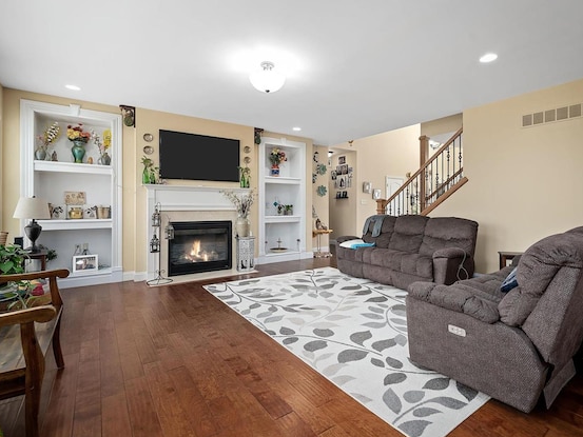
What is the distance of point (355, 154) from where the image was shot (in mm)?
8508

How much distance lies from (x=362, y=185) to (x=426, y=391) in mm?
7109

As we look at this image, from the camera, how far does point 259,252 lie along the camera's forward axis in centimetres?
625

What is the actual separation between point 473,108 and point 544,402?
426 cm

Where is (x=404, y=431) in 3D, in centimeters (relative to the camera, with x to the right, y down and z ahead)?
(58, 109, 155)

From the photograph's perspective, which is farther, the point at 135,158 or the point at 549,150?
the point at 135,158

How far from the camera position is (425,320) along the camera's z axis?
2.01 meters

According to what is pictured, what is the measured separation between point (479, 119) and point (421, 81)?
5.23 feet

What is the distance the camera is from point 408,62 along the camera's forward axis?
126 inches

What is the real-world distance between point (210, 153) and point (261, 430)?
185 inches

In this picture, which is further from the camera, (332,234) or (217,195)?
(332,234)

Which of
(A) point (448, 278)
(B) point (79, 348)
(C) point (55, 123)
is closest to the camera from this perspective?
(B) point (79, 348)

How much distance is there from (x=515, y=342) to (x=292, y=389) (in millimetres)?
1321

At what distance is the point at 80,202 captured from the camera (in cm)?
491

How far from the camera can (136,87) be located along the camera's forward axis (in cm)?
403

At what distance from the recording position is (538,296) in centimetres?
156

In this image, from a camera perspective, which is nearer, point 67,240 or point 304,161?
point 67,240

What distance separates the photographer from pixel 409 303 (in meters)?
2.11

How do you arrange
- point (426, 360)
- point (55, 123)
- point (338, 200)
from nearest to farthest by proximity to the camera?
point (426, 360)
point (55, 123)
point (338, 200)

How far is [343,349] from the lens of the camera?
2.46 m

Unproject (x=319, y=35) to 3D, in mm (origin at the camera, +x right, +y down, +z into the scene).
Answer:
(261, -1650, 2703)

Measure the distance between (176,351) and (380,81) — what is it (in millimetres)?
3626

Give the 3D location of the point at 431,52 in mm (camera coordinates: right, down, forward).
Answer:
(1410, -1670, 2968)
